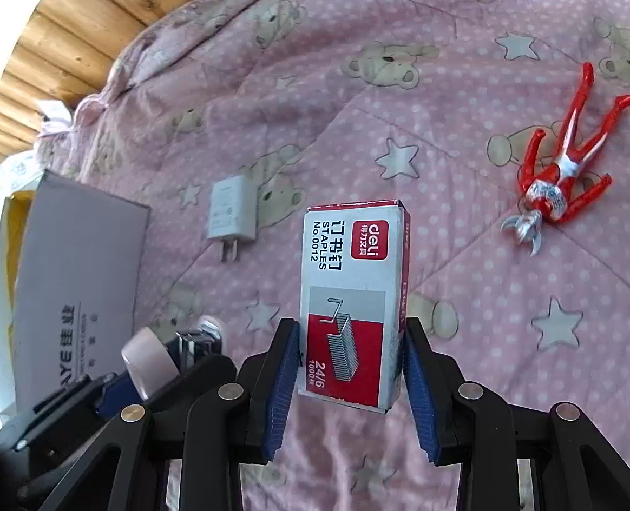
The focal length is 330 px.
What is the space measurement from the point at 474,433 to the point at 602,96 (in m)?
0.202

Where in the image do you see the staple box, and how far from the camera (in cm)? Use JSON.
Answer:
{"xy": [351, 300], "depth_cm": 11.0}

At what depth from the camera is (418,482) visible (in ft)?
0.487

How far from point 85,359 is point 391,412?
255mm

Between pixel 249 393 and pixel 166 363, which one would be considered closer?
pixel 249 393

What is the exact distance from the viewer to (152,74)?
0.325 meters

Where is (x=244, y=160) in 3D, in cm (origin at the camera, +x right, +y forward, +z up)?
(-5.4, 24.2, 7.1)

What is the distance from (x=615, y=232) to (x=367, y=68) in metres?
0.185

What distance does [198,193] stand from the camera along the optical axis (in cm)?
26.5

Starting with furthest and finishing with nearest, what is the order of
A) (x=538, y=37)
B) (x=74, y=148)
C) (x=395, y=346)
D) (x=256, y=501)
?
(x=74, y=148) > (x=256, y=501) > (x=538, y=37) > (x=395, y=346)

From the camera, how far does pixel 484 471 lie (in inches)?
1.96

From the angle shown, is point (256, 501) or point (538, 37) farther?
point (256, 501)

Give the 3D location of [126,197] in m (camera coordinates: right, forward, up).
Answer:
(-0.212, 0.327, 0.062)

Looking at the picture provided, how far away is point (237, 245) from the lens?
0.760ft

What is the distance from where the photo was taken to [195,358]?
5.46 inches

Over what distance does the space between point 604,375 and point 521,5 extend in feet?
0.799

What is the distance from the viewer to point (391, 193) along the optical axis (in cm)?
18.5

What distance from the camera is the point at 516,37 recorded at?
15.5cm
